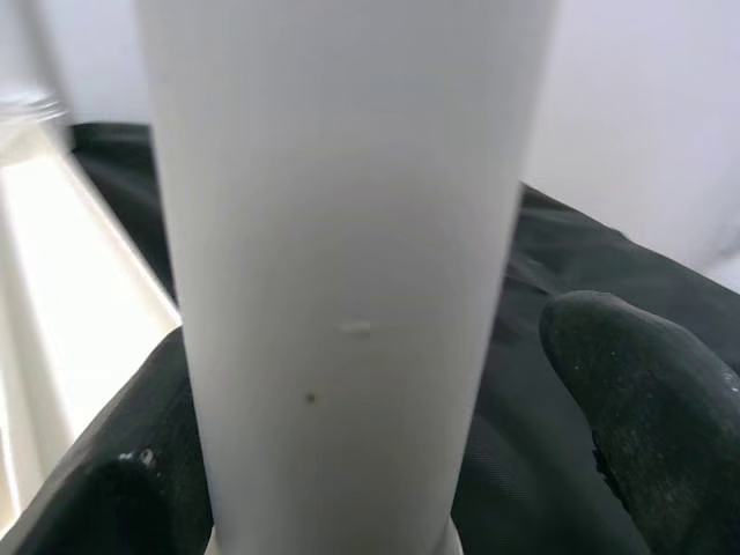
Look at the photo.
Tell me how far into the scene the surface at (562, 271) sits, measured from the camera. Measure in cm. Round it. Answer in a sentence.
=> Measured from the camera, the surface at (562, 271) is 25 cm away.
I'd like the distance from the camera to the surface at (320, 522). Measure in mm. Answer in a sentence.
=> The camera sees the surface at (320, 522) at a depth of 62 mm.
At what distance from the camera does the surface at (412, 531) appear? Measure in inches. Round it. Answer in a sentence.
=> The camera sees the surface at (412, 531) at a depth of 3 in.
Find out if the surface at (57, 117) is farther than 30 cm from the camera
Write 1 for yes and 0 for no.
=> 1
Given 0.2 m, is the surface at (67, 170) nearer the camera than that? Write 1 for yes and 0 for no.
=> 0
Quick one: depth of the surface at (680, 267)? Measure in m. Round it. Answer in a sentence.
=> Measured from the camera, the surface at (680, 267) is 0.26 m away.
